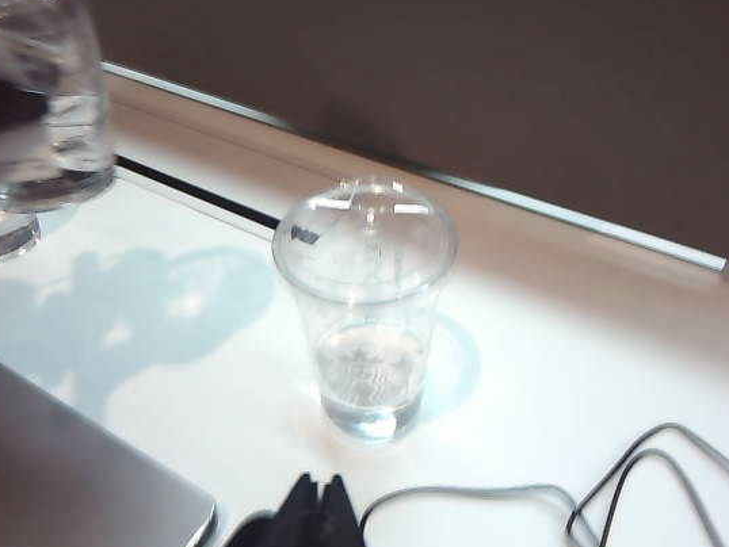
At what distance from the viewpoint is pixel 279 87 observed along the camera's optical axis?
62.5cm

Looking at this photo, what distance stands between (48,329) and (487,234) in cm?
36.1

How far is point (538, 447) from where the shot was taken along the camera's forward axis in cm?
38.7

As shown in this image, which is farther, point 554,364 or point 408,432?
point 554,364

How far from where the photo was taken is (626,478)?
36.9 centimetres

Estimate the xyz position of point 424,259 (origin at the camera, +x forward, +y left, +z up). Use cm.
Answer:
(30.4, -3.0, 0.7)

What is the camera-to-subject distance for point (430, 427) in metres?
0.400

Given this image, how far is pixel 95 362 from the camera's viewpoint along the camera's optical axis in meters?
0.451

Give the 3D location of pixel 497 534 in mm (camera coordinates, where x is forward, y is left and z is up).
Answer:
(349, -75, -147)

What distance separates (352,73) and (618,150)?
24.3 cm

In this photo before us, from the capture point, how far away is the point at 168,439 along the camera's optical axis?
0.402m

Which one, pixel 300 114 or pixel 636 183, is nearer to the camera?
pixel 636 183

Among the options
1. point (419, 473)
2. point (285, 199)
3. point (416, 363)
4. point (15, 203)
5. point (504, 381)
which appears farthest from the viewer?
point (285, 199)

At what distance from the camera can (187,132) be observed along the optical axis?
2.245 ft

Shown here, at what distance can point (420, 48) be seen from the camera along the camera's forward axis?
50.1 centimetres

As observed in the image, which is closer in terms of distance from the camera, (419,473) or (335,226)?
(335,226)

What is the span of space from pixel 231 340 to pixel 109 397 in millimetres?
89

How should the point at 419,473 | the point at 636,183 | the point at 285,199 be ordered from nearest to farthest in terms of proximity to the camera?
the point at 419,473 → the point at 636,183 → the point at 285,199

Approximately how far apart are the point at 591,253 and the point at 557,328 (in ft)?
0.312

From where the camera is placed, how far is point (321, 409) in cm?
41.3

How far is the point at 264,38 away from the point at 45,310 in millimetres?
314

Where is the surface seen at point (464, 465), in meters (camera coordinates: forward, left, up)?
(0.380, -0.061, -0.118)
